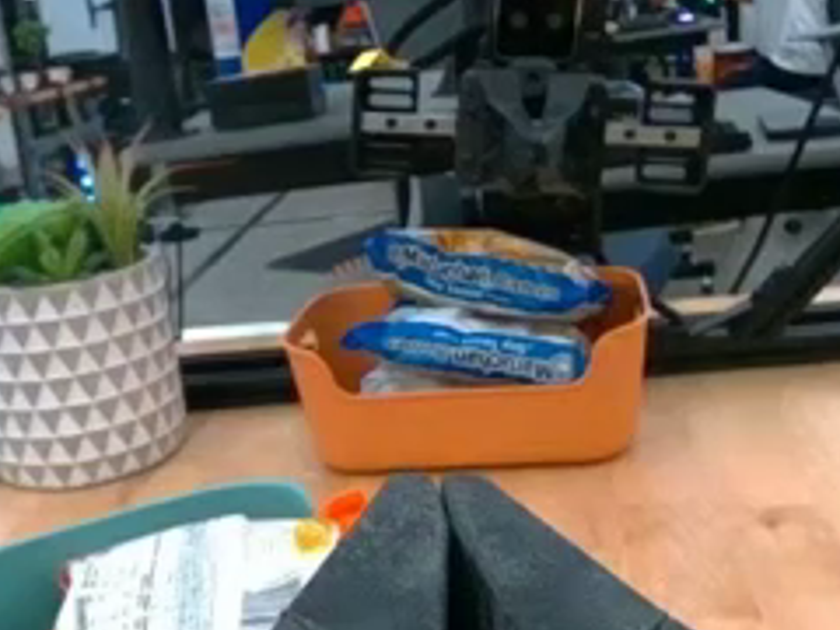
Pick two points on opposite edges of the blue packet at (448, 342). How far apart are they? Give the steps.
Actual span: about 12.7 cm
Endpoints: (356, 328), (585, 363)
Apparent span = sqrt((585 - 356)^2 + (363 - 328)^2) = 232 px
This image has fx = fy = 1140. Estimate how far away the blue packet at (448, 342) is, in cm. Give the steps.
Distance from the camera = focal length * actual span / apparent span = 1140 * 12.7 / 232 = 62.4 cm
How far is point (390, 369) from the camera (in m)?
0.644
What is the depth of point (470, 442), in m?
0.635
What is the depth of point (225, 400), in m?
0.806
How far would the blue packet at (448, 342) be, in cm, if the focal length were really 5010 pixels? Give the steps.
Distance from the camera = focal length * actual span / apparent span = 5010 * 12.7 / 232 = 274.3 cm
